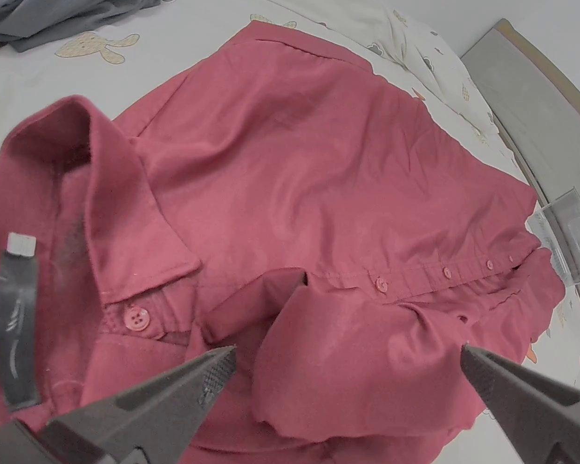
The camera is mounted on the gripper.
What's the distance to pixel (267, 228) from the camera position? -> Somewhere near 6.0 inches.
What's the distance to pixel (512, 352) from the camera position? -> Somewhere near 6.1 inches.
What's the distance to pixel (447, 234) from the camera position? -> Somewhere near 8.3 inches.
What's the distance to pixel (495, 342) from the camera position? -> Somewhere near 6.1 inches.
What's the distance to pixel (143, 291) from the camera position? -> Somewhere near 4.1 inches.
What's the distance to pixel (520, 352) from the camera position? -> Somewhere near 6.1 inches.
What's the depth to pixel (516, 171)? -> It's 23.8 inches away.
